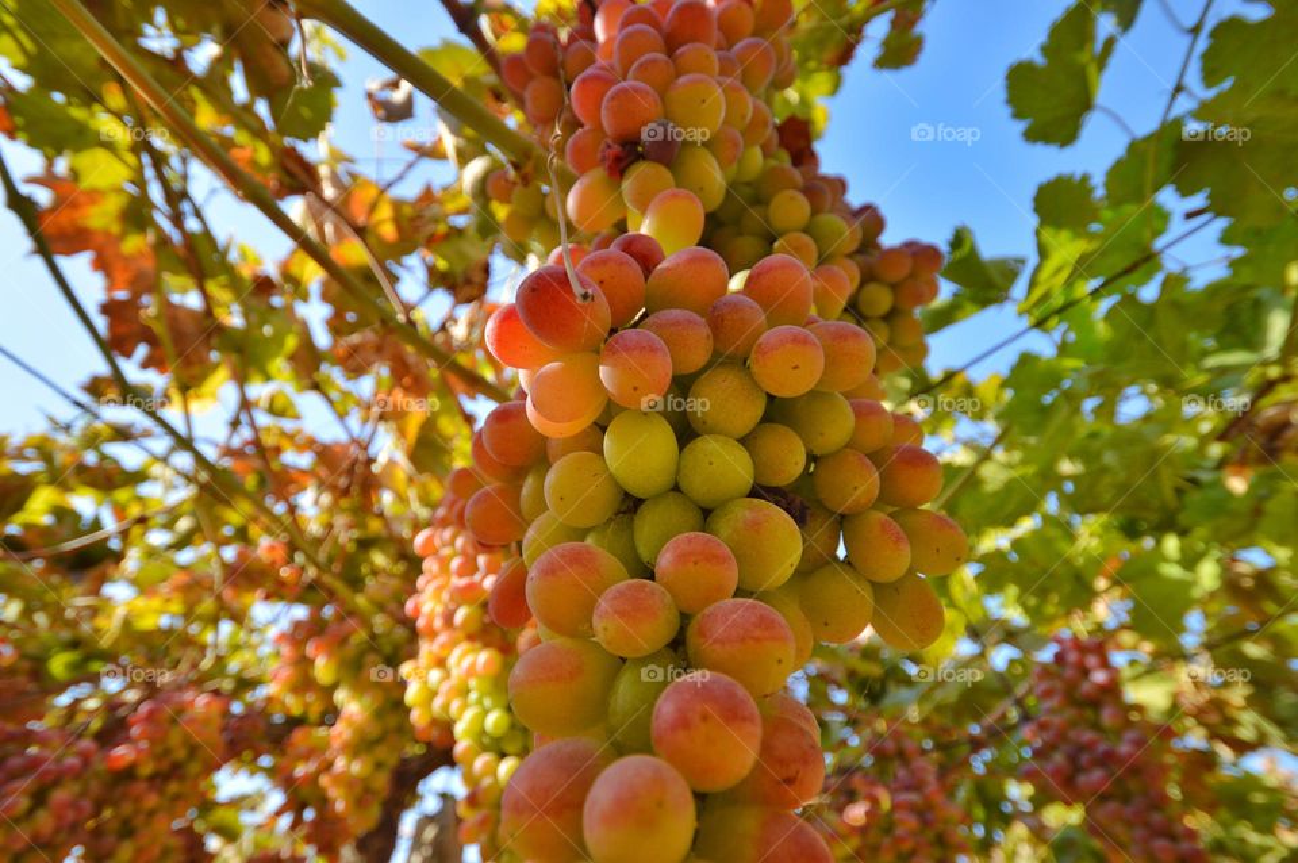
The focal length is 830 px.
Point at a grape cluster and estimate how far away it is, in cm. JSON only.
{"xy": [464, 660], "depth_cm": 32.8}
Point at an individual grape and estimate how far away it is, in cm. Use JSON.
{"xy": [707, 729], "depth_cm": 14.2}
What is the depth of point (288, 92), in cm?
35.2
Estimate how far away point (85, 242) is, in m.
0.42
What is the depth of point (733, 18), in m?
0.32
